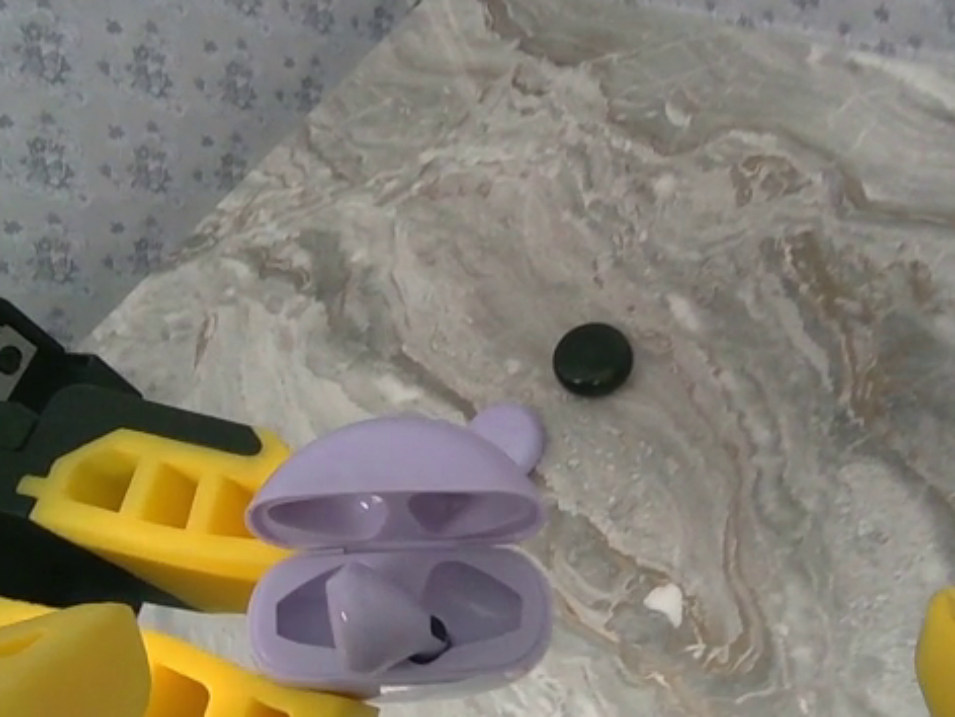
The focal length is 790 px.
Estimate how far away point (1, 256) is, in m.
0.653
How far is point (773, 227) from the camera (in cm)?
51.3
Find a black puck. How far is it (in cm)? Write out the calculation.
Location: (593, 355)
Endpoints: (553, 359), (632, 359)
Apparent size = 632 - 553 = 79 px
Actual size: about 4.8 cm
Distance = focal length * actual size / apparent size = 790 * 4.8 / 79 = 48.0 cm
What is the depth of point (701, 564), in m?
0.410
